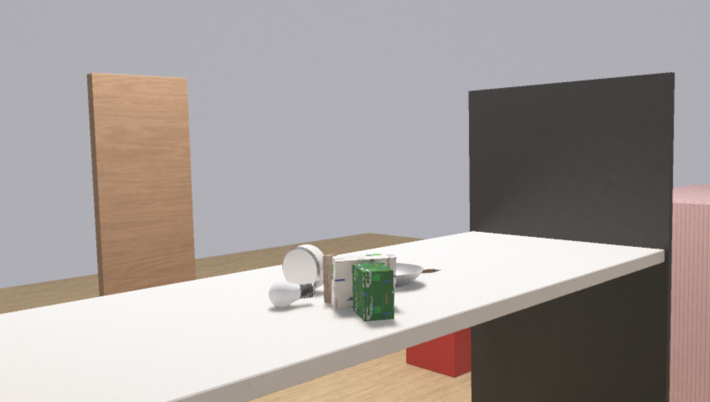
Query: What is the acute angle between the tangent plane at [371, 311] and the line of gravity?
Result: 0°
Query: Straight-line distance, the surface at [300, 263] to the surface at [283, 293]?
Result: 13.2 cm
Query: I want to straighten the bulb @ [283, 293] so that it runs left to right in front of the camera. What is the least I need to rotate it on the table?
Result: 24°
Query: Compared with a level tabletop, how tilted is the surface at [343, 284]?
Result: 78°
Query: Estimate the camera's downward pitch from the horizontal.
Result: 5°
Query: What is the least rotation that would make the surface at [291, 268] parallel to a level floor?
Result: 90°
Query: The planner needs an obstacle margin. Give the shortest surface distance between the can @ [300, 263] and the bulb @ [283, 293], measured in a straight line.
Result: 5.8 cm
